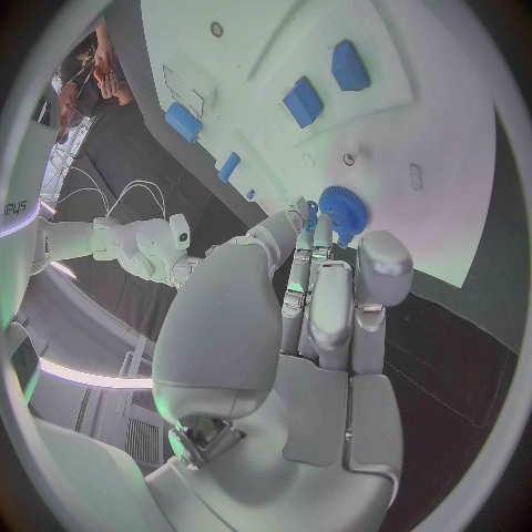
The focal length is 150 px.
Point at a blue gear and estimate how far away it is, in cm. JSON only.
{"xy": [348, 213], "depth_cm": 14.2}
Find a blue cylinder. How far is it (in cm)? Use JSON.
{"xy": [177, 116], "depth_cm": 17.0}
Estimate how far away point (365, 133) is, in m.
0.078
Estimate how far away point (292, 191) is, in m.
0.207
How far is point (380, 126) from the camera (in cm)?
6.6
